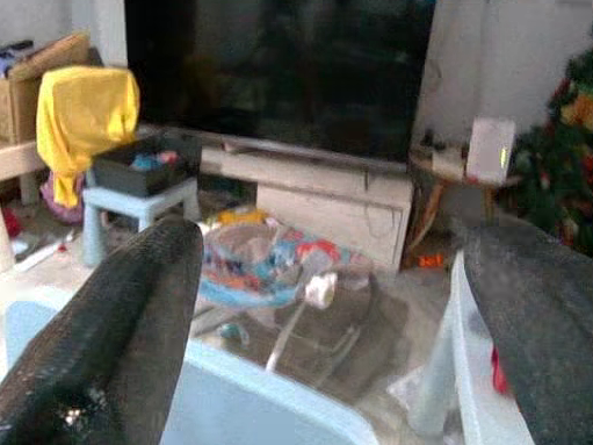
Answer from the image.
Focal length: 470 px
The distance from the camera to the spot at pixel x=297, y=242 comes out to 142.2 cm.
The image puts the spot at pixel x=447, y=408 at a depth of 104.8 cm.
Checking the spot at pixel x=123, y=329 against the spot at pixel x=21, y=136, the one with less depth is the spot at pixel x=123, y=329.
